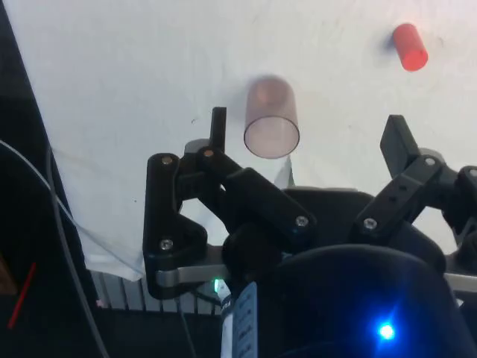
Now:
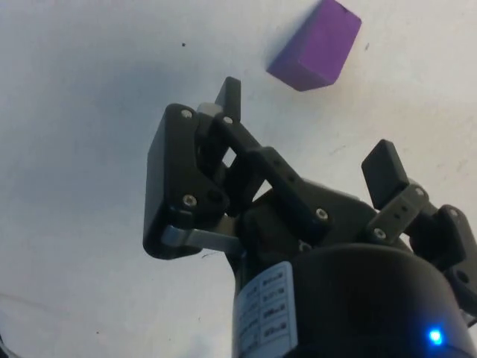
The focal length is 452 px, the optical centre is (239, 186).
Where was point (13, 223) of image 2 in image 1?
[70, 103]
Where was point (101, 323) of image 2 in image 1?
[136, 189]
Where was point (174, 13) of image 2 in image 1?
out of view
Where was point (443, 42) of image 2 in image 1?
out of view
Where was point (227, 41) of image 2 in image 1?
out of view
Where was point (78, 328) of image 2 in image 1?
[122, 196]
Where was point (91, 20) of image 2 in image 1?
out of view
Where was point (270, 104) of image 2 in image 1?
out of view
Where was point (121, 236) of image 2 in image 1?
[136, 108]
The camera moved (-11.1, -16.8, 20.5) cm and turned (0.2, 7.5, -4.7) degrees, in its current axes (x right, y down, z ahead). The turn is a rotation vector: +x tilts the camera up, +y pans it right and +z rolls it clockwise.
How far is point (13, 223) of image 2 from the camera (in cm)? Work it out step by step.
Match in image 1: (70, 103)
Lens distortion: small
With the camera's turn undone = (70, 103) rotated by (-0.2, -7.5, 4.7) degrees = (7, 83)
Shift in y = 83 − 223 = -140 px
Pixels from centre = 83 − 186 = -103 px
Depth = (focal length × move down − pixels from centre × move ahead) ÷ shift = (452 × (-16.8) − (-103) × 20.5) ÷ (-140) = (-7593.6 − (-2111.5)) ÷ (-140) = -5482.1 ÷ (-140) = 39.2 cm
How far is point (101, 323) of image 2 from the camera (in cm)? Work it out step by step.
Match in image 1: (136, 189)
Lens distortion: small
With the camera's turn undone = (136, 189) rotated by (-0.2, -7.5, 4.7) degrees = (72, 179)
Shift in y = 179 − 323 = -144 px
Pixels from centre = 179 − 186 = -7 px
Depth = (focal length × move down − pixels from centre × move ahead) ÷ shift = (452 × (-16.8) − (-7) × 20.5) ÷ (-144) = (-7593.6 − (-143.5)) ÷ (-144) = -7450.1 ÷ (-144) = 51.7 cm
